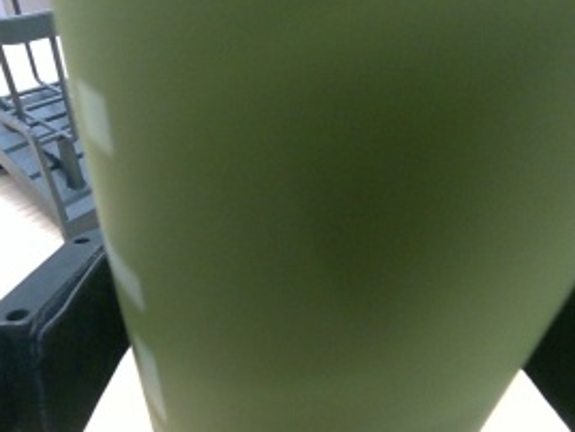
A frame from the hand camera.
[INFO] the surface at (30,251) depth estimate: 21.8 cm.
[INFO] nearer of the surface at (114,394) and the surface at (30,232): The surface at (114,394).
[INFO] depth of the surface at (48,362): 6.5 cm.
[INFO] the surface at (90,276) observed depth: 7.6 cm.
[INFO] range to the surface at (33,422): 6.5 cm.
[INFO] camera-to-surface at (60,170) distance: 23.2 cm.
